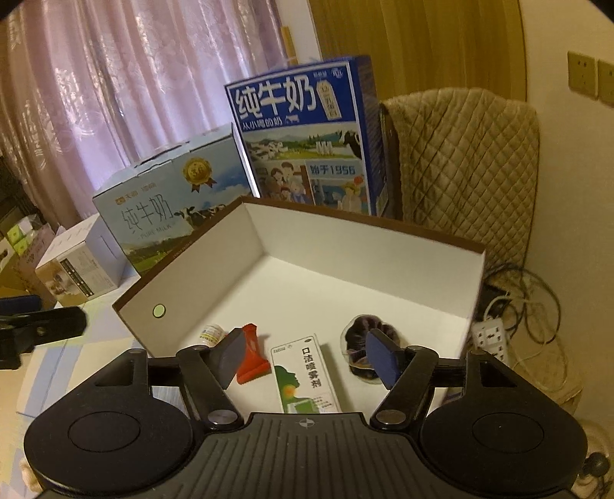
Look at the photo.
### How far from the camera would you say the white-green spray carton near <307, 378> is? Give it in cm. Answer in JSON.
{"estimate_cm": 27.3}

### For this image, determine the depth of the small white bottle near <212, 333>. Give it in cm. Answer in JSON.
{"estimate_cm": 35.2}

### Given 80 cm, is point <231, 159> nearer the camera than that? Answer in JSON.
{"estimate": true}

